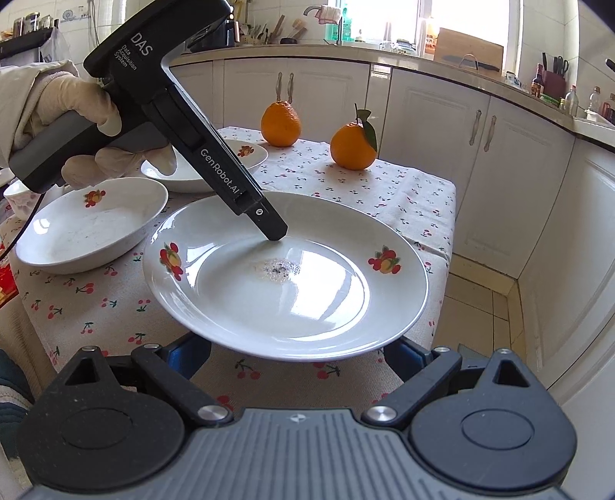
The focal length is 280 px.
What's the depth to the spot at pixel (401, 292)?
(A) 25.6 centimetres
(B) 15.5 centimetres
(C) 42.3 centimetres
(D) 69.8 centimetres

(B) 15.5 centimetres

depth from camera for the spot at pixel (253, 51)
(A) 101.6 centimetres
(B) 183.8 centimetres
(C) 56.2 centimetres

(A) 101.6 centimetres

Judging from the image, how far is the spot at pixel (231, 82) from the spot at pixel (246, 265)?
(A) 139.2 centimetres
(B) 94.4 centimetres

(A) 139.2 centimetres

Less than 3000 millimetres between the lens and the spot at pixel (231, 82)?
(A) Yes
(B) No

(A) Yes

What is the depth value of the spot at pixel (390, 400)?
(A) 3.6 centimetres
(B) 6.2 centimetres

(B) 6.2 centimetres

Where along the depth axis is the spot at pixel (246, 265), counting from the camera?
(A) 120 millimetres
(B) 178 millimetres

(B) 178 millimetres

